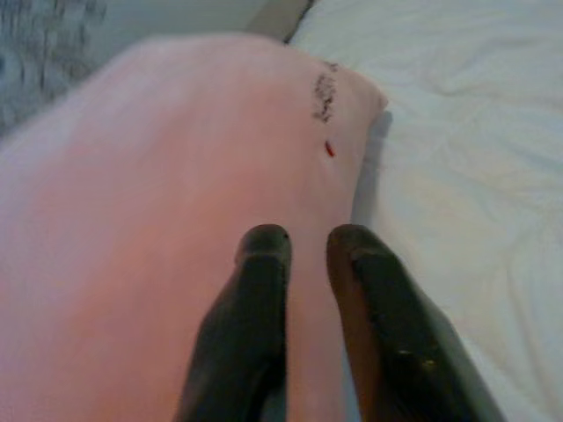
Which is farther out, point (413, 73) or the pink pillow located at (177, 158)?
Point (413, 73)

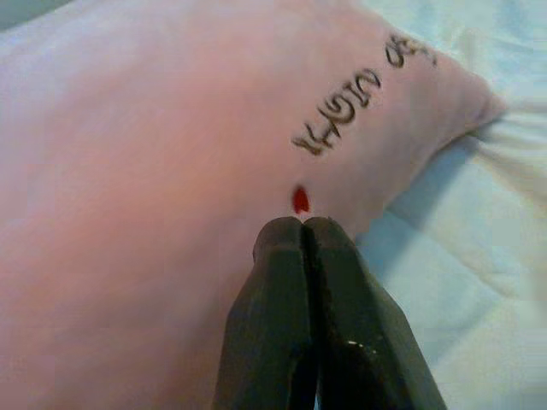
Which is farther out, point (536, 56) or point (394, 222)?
Point (536, 56)

